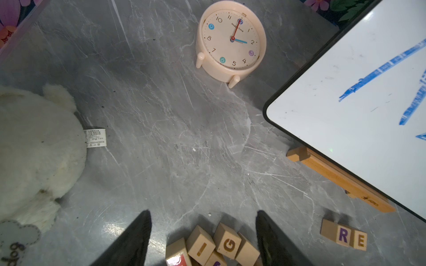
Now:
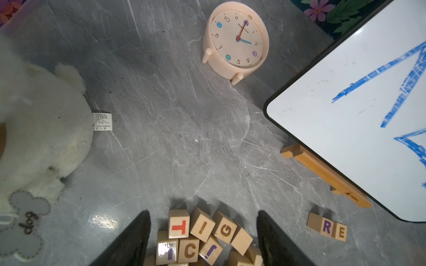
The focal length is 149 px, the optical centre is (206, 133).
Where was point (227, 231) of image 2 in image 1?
[231, 245]
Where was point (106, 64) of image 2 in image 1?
[97, 79]
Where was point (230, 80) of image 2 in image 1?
[227, 83]
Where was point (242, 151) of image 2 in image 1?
[244, 158]
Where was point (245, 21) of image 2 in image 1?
[239, 20]
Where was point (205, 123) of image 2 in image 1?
[202, 131]
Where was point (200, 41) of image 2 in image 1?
[193, 46]
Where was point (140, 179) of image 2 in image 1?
[137, 194]
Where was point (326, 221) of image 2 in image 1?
[342, 229]
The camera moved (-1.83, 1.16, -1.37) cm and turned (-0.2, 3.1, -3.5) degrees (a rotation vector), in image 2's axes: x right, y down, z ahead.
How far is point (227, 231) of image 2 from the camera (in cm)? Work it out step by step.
In image 1: (231, 245)
Lens distortion: small, but non-square pixels can throw off triangulation
Estimated depth ≈ 23.6 cm
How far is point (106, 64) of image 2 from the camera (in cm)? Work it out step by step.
In image 1: (97, 79)
Lens distortion: small
Without the rotation = (97, 79) rotated by (0.2, -3.1, 3.5) degrees = (88, 69)
Parallax in x = 88 - 106 = -18 px
Pixels from centre = 88 - 206 = -118 px
Depth = (focal length × move right - pixels from centre × move ahead) / parallax = (149 × (-1.83) - (-118) × (-1.37)) / (-18) = (-272.67 - 161.66) / (-18) = -434.33 / (-18) = 24.1 cm
